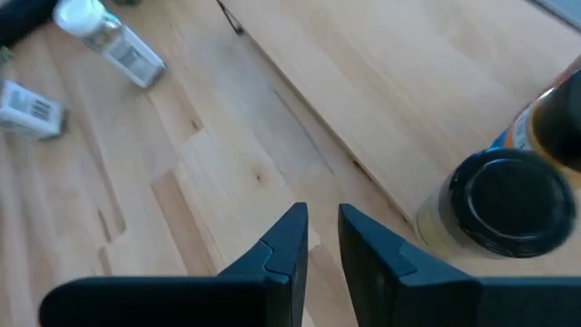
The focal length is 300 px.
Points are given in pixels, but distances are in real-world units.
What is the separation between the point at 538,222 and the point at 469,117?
14.3 centimetres

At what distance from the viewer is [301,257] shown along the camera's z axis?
76mm

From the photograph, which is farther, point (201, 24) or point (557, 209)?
point (201, 24)

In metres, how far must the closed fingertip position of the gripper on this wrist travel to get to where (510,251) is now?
0.072

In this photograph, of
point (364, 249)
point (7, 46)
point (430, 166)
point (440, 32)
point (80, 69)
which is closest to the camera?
point (364, 249)

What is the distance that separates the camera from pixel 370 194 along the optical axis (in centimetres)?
27.4

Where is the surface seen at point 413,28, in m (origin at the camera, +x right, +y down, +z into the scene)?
(0.107, -0.124, 0.266)

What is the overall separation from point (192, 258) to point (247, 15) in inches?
10.34

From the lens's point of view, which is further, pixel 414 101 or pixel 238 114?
pixel 238 114

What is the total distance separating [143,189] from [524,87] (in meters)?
0.378

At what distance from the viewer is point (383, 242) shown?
0.240 ft

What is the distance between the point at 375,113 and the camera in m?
0.250

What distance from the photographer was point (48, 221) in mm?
350

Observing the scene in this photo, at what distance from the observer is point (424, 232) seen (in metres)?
0.199

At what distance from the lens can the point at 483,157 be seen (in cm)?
12.1

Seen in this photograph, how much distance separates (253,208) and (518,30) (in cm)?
28.2

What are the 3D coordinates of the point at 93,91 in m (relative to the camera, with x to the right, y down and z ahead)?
(-0.277, -0.100, 0.398)

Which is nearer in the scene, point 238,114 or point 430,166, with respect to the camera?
point 430,166

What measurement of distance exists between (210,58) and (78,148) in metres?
0.206

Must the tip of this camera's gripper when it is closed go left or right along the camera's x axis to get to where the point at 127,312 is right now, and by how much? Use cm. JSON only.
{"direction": "left", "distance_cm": 3.1}

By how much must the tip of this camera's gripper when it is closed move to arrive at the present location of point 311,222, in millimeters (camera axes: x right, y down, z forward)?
(5, 36, 170)

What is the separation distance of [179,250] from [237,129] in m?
0.142

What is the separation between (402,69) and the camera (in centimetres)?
25.7

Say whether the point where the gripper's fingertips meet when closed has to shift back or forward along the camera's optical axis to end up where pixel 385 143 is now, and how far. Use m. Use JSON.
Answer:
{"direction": "forward", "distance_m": 0.132}

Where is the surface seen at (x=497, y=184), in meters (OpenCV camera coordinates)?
(0.080, 0.008, 0.116)

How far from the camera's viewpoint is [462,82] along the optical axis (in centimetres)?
24.1

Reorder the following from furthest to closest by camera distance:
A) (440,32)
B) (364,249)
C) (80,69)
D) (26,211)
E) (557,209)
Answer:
1. (80,69)
2. (26,211)
3. (440,32)
4. (557,209)
5. (364,249)
